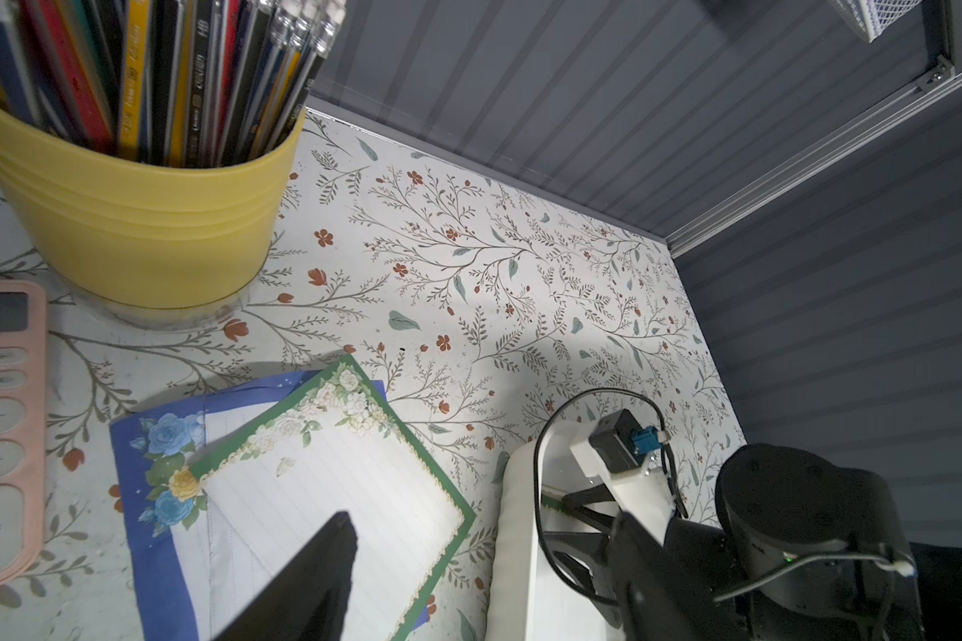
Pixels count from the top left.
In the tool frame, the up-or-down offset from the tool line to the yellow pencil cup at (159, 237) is 5.0 centimetres up.
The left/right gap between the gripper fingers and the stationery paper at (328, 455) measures 10.7 centimetres to the left.
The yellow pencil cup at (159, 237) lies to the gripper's left.
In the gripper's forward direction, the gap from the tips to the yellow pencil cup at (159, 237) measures 8.8 centimetres.
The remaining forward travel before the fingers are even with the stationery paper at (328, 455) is 12.6 centimetres.
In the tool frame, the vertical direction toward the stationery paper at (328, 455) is down.
